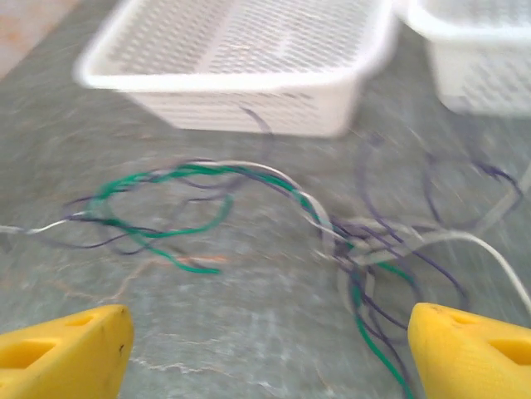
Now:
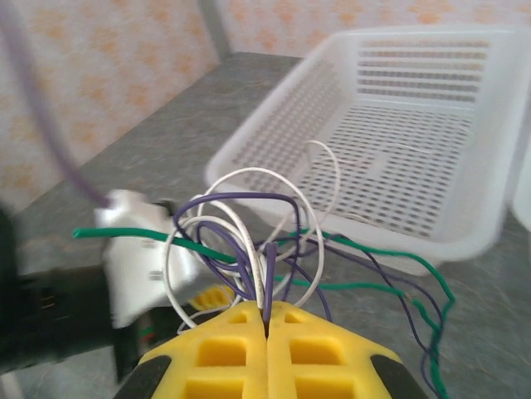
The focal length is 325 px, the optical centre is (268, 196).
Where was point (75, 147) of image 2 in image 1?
out of view
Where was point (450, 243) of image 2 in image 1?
[342, 67]
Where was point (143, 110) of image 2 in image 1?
[20, 48]
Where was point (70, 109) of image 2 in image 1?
out of view
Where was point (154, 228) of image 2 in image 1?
moved
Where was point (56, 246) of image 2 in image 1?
out of view
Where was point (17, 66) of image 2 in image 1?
out of view
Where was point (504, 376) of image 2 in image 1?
[420, 204]
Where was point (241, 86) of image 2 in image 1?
out of view
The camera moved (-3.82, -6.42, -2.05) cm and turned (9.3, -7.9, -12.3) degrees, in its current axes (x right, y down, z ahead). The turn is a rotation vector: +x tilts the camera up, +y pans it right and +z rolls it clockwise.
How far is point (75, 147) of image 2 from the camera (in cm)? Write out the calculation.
Match in image 1: out of view, so can't triangulate
Estimated depth ≈ 66.2 cm
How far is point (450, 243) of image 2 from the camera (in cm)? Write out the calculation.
Match in image 1: (342, 67)
Lens distortion: small
With the camera's turn undone = (342, 67) rotated by (-9.3, 7.9, 12.3) degrees = (407, 143)
Parallax in y = 143 - 243 = -100 px
Pixels from centre = 143 - 196 = -53 px
Depth = (focal length · move down - pixels from centre · move ahead) / parallax = (325 · (-6.42) - (-53) · (-2.05)) / (-100) = (-2086.5 - 108.65) / (-100) = -2195.15 / (-100) = 22.0 cm
